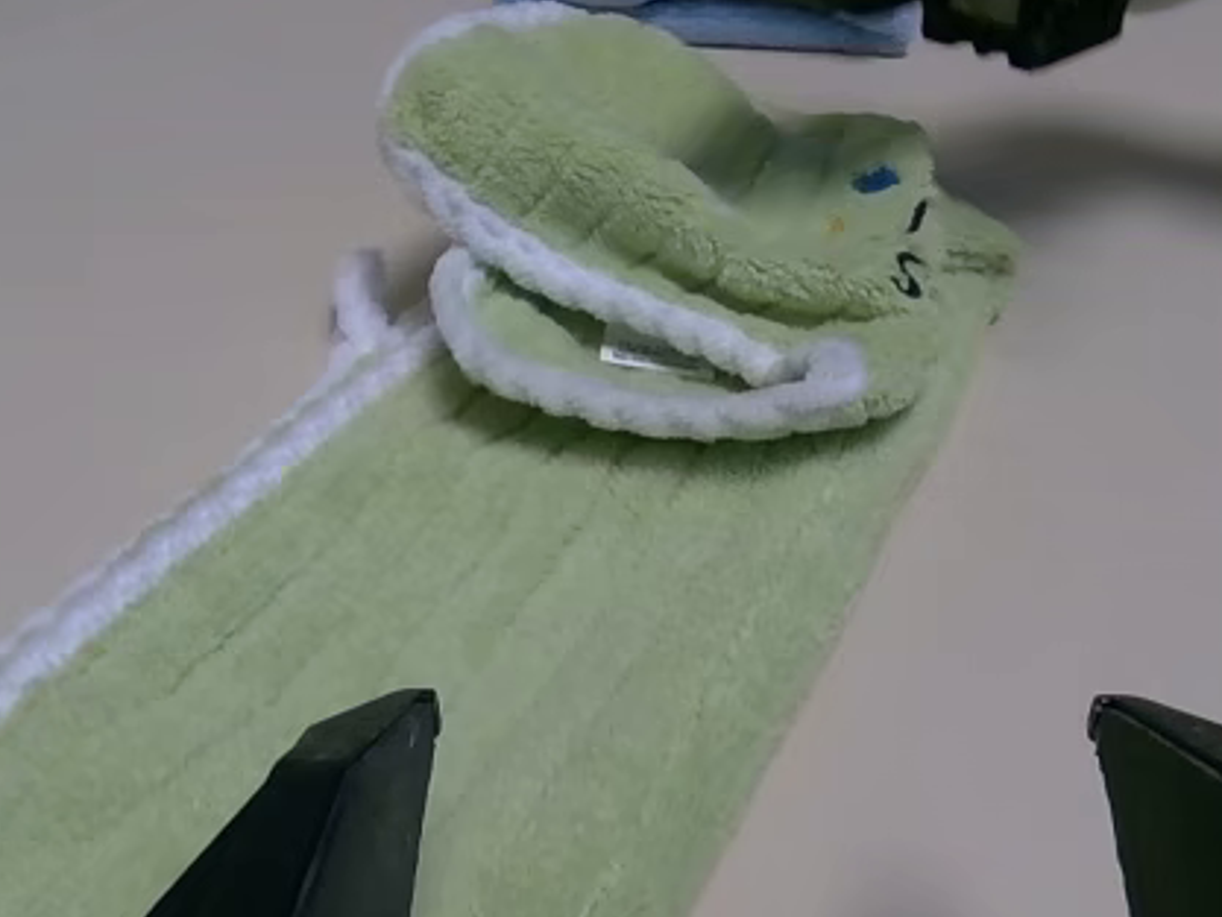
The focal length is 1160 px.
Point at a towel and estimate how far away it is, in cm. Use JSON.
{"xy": [678, 262], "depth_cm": 24.6}
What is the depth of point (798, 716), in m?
0.209
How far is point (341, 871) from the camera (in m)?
0.094
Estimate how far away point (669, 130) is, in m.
0.283
